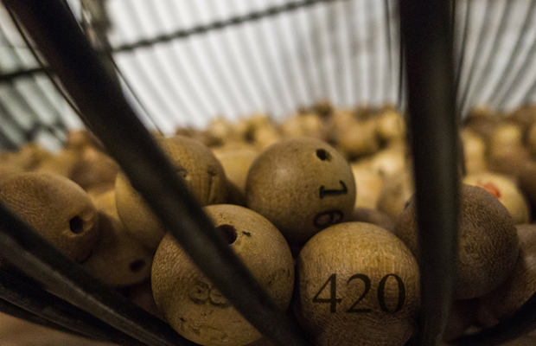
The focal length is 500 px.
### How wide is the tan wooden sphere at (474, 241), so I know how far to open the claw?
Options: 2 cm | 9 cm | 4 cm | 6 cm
2 cm

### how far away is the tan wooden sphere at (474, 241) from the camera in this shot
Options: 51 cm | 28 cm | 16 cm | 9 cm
9 cm

